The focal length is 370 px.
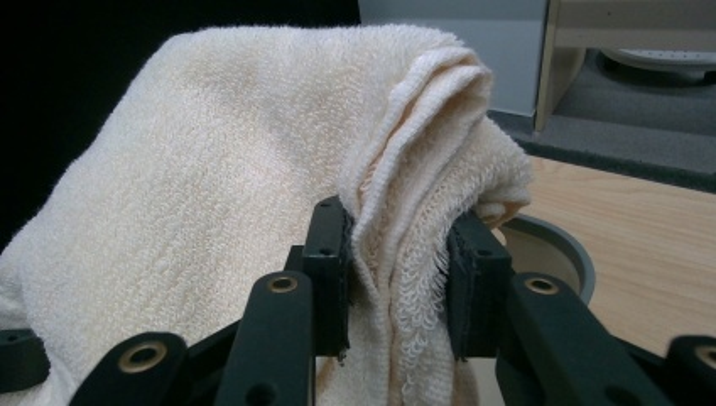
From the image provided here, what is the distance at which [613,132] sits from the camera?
49.14 inches

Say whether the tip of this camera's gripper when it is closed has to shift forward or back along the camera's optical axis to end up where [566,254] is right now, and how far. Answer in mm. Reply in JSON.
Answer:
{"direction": "forward", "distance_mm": 95}

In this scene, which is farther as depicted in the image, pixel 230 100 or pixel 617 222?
pixel 617 222

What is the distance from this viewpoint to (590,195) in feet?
1.115

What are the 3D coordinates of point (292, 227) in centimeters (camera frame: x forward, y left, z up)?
(10.8, 1.9, -0.7)

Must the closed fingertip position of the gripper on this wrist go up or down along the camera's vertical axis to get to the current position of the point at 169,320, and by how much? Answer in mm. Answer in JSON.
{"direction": "down", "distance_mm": 27}

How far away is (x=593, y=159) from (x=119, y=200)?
135.5cm

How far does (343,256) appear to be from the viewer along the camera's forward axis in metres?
0.080

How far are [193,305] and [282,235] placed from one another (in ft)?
0.106

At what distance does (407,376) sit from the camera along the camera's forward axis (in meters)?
0.083

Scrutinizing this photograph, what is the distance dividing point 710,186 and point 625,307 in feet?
3.574

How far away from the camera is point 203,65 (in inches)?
4.98

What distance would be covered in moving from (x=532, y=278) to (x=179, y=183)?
0.337 ft

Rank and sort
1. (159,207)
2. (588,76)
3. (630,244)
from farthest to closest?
(588,76) → (630,244) → (159,207)

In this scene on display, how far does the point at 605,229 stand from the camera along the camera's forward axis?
0.310 m

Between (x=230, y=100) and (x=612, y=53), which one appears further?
(x=612, y=53)

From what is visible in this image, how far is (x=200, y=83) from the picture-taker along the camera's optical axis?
12.6 centimetres

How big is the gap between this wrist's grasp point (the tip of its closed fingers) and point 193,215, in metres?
0.060

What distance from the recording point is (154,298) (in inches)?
4.13

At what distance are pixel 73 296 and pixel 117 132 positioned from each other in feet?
0.189

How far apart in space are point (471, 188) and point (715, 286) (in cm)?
28.7

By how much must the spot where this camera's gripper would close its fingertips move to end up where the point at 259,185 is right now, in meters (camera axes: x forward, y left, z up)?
(0.001, 0.039, 0.012)

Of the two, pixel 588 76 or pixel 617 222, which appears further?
pixel 588 76

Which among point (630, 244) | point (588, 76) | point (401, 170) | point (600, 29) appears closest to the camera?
point (401, 170)

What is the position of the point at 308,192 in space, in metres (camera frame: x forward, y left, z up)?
(0.107, 0.014, 0.003)

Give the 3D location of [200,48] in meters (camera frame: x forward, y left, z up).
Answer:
(0.130, 0.056, 0.055)

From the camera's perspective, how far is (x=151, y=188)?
11.6 centimetres
